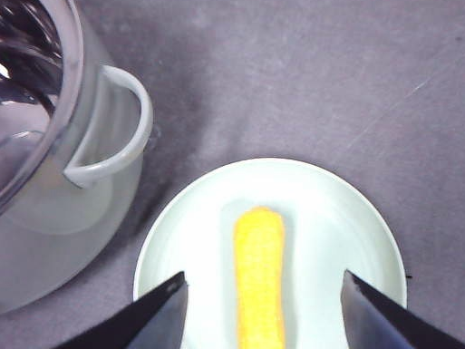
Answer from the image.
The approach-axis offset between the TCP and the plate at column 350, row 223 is 188 mm.
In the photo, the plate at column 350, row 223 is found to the right of the gripper.
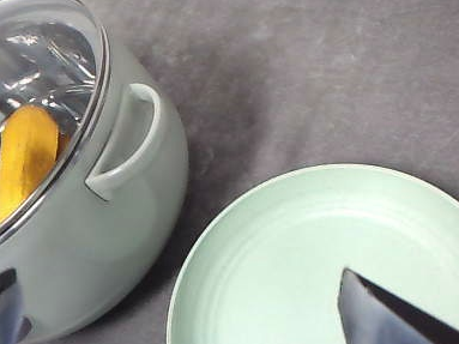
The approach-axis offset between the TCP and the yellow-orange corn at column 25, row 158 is 268 mm.
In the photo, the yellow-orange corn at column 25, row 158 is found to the left of the gripper.
